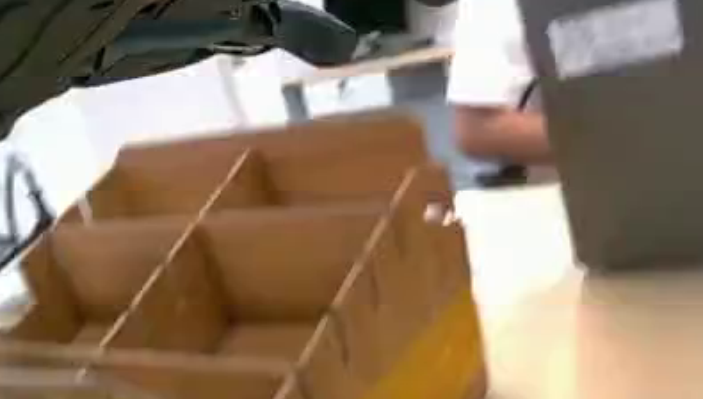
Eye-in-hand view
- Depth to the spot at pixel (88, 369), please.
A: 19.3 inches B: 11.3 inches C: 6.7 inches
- B
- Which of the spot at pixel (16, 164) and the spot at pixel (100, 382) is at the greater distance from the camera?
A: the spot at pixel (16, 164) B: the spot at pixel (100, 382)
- A
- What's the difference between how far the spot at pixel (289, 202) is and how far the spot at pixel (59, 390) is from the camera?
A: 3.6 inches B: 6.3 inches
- A
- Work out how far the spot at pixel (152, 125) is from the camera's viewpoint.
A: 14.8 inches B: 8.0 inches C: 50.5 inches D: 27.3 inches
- D
